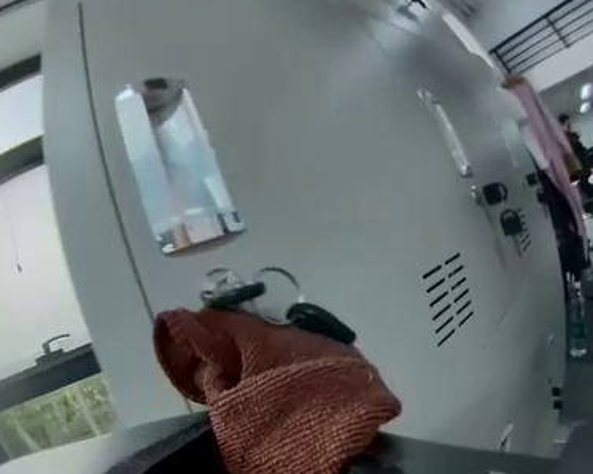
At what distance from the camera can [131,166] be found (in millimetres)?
103

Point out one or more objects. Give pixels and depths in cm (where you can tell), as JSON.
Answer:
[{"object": "rust-red knitted cloth", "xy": [277, 415], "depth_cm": 6.2}, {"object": "key ring", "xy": [271, 290]}]

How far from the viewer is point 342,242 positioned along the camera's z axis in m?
0.15

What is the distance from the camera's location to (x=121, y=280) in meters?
0.09

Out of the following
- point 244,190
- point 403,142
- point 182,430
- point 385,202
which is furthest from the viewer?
point 403,142

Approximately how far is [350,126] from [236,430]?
199 mm

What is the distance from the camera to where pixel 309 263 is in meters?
0.13

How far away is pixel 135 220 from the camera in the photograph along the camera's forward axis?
9.7 centimetres

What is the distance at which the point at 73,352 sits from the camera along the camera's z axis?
0.49 m

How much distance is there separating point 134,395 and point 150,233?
0.08m

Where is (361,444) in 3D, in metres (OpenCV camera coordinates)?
(0.023, 0.059, 0.055)

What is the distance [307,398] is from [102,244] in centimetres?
10.7

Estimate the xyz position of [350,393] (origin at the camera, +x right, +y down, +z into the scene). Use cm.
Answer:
(2.0, 5.0, 6.9)

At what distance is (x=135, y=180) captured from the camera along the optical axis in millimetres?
102

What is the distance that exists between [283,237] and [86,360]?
0.82 meters

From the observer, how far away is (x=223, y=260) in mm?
112

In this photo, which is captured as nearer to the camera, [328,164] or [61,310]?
[328,164]

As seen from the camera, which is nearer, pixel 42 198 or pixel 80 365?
pixel 80 365
